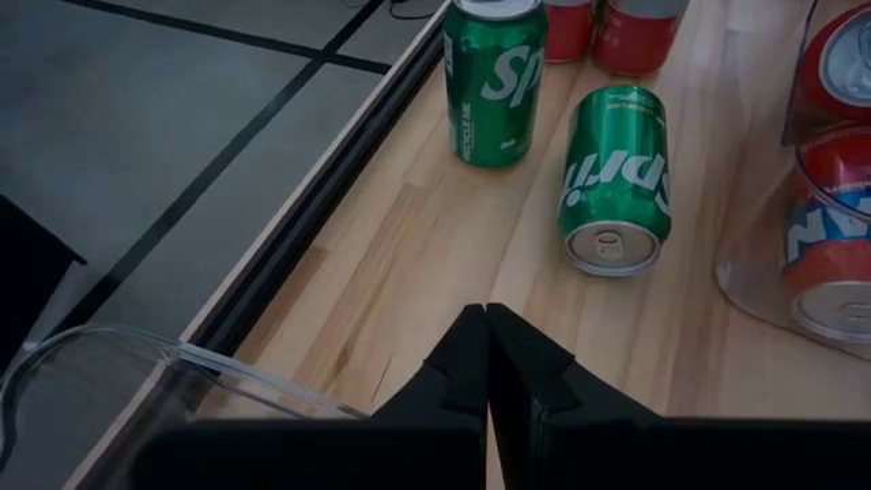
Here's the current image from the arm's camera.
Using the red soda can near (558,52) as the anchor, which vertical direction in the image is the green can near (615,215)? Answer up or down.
Down.
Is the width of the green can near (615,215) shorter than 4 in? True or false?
True.
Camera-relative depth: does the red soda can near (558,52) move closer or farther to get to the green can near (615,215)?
Closer.
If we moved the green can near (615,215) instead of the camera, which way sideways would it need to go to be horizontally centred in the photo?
Left.
